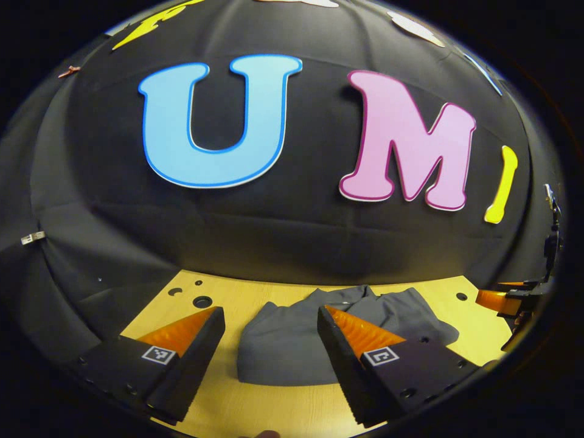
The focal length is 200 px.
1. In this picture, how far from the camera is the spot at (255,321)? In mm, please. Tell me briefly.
Close to 379 mm.
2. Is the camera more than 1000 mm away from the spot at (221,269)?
No
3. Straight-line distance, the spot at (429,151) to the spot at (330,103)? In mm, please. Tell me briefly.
About 223 mm.
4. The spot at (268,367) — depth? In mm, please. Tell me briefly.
Maybe 265 mm.
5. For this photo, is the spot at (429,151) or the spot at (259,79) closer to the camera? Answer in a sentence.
That would be the spot at (259,79).
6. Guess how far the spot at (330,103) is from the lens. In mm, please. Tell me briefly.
Close to 275 mm.
